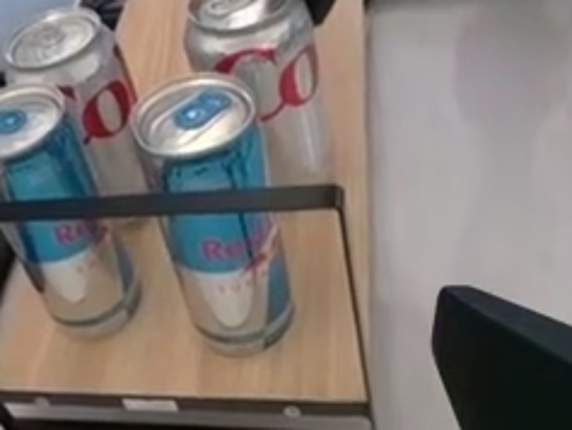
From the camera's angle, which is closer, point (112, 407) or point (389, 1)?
point (112, 407)

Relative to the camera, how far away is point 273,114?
0.405 meters

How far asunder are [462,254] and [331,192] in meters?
0.227

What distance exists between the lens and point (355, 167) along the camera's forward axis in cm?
48.1

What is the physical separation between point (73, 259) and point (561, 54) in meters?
0.389

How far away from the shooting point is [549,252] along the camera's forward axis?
47.5 cm

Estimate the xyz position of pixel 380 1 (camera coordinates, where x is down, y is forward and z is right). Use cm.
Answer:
(-17.8, 67.5, 7.4)

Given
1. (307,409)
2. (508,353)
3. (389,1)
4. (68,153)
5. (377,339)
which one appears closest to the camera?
(508,353)

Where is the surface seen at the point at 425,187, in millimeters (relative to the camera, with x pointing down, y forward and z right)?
(-18, 522, 84)

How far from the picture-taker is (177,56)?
0.590 meters

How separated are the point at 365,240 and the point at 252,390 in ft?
0.354

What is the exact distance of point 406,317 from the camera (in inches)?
17.93

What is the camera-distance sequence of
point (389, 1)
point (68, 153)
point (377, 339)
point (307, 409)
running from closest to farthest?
point (68, 153), point (307, 409), point (377, 339), point (389, 1)

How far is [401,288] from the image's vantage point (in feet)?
1.543

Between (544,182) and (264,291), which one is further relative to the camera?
(544,182)

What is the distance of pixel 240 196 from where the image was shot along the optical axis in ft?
0.907

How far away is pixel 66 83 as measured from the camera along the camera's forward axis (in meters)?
0.385

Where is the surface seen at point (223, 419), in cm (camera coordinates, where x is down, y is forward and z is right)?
(10.3, 40.3, -3.3)

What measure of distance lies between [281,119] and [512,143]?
19.3cm

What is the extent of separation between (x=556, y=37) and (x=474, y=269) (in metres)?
0.226

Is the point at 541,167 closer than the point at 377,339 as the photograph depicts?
No

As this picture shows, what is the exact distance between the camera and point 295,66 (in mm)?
395
